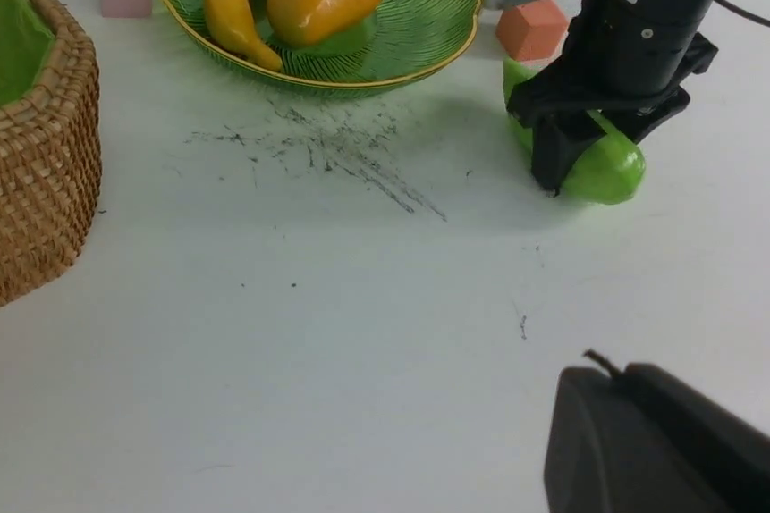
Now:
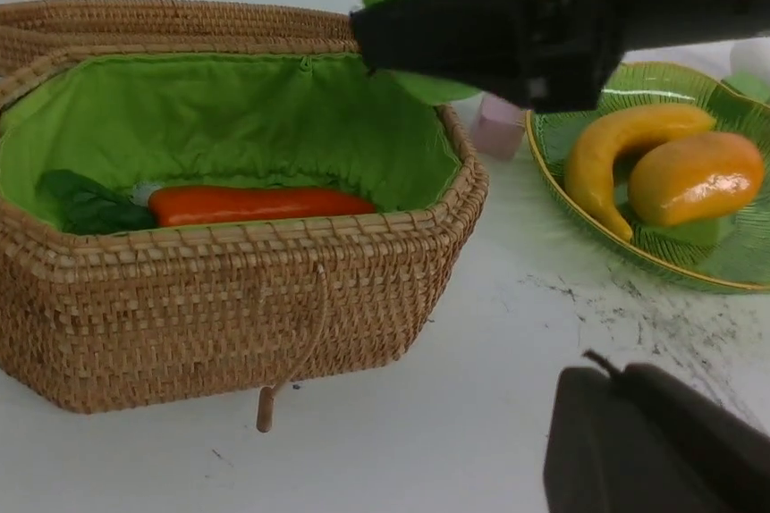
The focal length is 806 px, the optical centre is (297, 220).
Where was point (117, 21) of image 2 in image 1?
out of view
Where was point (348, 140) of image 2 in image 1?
out of view
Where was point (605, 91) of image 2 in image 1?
out of view
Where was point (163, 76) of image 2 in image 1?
out of view
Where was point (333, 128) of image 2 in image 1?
out of view
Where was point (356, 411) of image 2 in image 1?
[42, 331]
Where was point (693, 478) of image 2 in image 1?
on the gripper
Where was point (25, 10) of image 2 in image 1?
out of view
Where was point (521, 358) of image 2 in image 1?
[206, 218]
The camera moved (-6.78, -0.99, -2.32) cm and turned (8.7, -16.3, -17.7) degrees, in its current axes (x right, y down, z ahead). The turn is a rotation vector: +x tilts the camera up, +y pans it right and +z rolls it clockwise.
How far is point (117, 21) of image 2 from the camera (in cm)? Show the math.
Match in image 1: out of view, so can't triangulate
Depth ≈ 61.9 cm
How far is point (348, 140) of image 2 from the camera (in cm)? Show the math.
Match in image 1: out of view, so can't triangulate
Depth ≈ 50.9 cm
